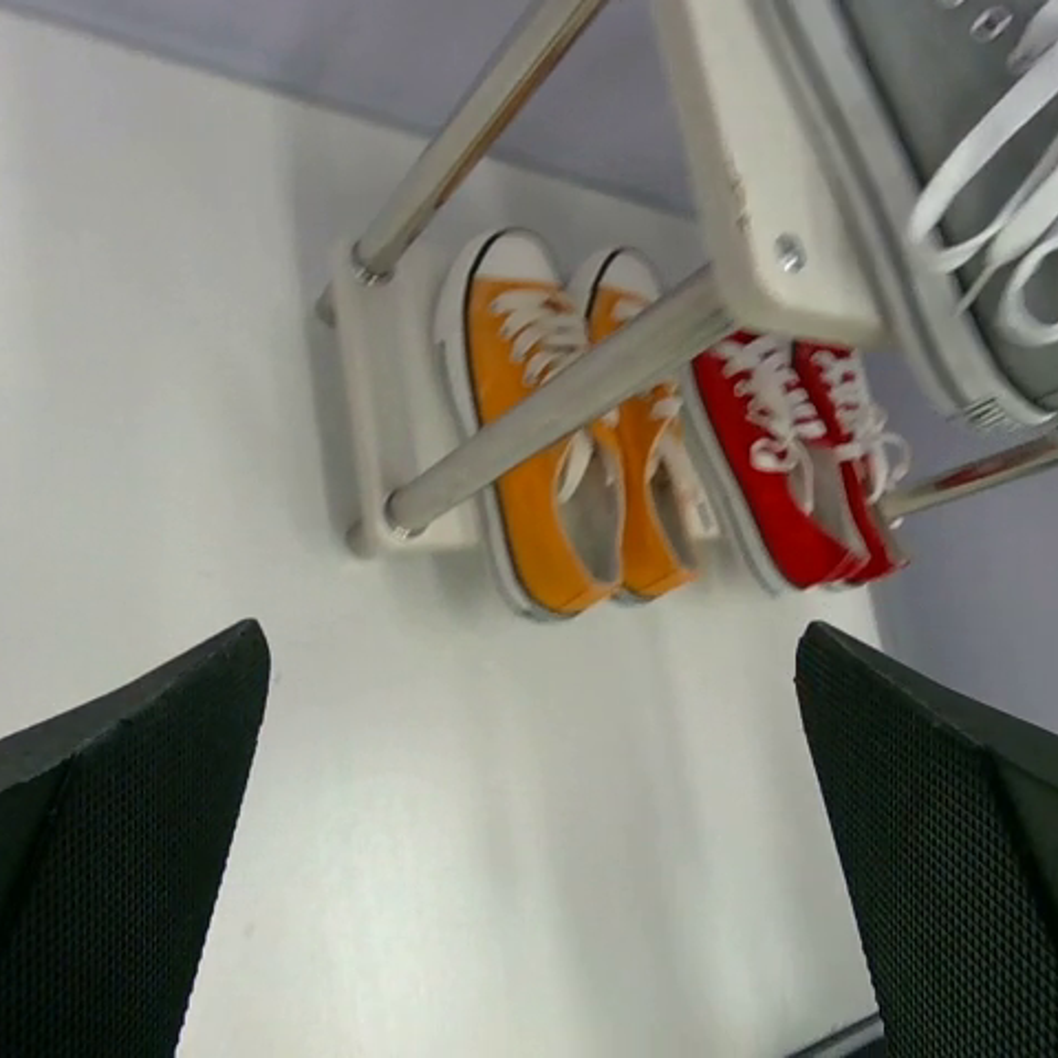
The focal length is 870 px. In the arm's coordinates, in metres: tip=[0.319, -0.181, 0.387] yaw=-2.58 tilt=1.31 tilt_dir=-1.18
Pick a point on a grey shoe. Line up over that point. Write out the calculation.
Grey shoe: pixel (898, 78)
Going straight down, the gripper lands at: (135, 800)
Error right in the picture ≈ 0.116 m
Error up in the picture ≈ 0.187 m
Picture right, in the arm's axes = (cos(yaw), sin(yaw)) = (cos(-2.58), sin(-2.58)) = (-0.846, -0.533)
Picture up, in the arm's axes = (-sin(yaw), cos(yaw)) = (0.533, -0.846)
Move = error right * picture right + error up * picture up = 0.116 * (-0.846, -0.533) + 0.187 * (0.533, -0.846) = (0.002, -0.220) m
Goal = tip + move = (0.319, -0.181) + (0.002, -0.220) = (0.321, -0.401) m
Distance to move = sqrt(0.002^2 + (-0.220)^2) = 0.220 m
Lined up before moving (within 0.02 m)? 0.220 >= 0.02, so no
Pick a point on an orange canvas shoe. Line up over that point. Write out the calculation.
Orange canvas shoe: pixel (508, 325)
Going straight down, the gripper lands at: (135, 800)
Error right in the picture ≈ 0.140 m
Error up in the picture ≈ 0.266 m
Picture right, in the arm's axes = (cos(yaw), sin(yaw)) = (cos(-2.58), sin(-2.58)) = (-0.846, -0.533)
Picture up, in the arm's axes = (-sin(yaw), cos(yaw)) = (0.533, -0.846)
Move = error right * picture right + error up * picture up = 0.140 * (-0.846, -0.533) + 0.266 * (0.533, -0.846) = (0.023, -0.300) m
Goal = tip + move = (0.319, -0.181) + (0.023, -0.300) = (0.342, -0.481) m
Distance to move = sqrt(0.023^2 + (-0.300)^2) = 0.301 m
Lined up before moving (within 0.02 m)? 0.301 >= 0.02, so no
